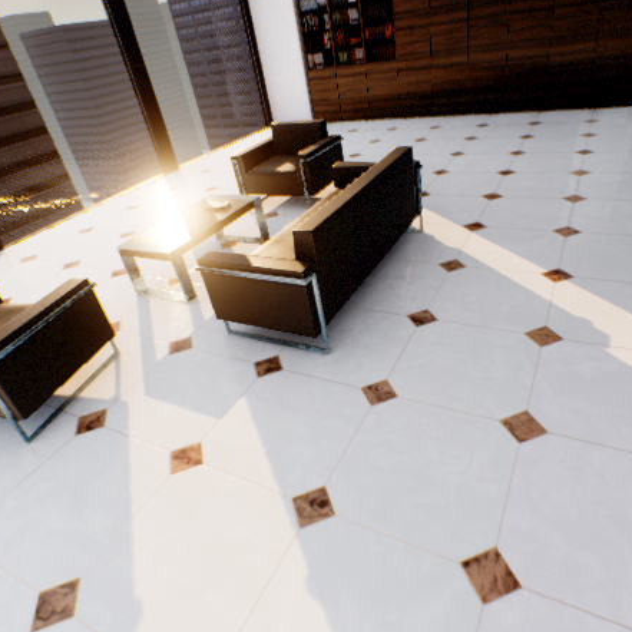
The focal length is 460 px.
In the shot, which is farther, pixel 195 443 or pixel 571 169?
pixel 571 169

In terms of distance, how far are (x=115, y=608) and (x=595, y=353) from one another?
8.48 ft

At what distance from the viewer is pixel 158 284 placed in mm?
4149

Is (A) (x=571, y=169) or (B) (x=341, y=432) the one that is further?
(A) (x=571, y=169)

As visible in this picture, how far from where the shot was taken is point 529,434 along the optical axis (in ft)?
6.92

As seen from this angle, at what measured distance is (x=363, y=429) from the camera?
232cm

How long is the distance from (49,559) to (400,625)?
4.95 feet

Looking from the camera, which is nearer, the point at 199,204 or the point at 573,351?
the point at 573,351

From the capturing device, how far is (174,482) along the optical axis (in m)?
2.26

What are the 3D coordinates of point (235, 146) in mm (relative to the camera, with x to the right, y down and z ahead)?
(-1453, -3112, 8499)

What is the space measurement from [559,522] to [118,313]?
3394 mm

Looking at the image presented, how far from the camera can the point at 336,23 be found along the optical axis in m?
8.04

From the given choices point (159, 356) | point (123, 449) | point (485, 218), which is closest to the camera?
point (123, 449)

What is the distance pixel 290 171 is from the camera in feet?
16.2

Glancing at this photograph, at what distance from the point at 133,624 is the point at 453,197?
172 inches

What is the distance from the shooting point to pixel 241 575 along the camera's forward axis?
5.96 feet

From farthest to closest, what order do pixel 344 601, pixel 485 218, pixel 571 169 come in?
1. pixel 571 169
2. pixel 485 218
3. pixel 344 601

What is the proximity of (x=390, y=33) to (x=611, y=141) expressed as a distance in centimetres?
420

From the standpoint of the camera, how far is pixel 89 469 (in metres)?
2.44

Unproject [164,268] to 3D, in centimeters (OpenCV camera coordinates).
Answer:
(-143, -45, 442)

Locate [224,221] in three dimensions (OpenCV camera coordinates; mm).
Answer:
(-776, -813, 3972)

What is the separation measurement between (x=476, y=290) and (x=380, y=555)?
202cm

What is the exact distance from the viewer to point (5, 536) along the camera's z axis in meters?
2.18
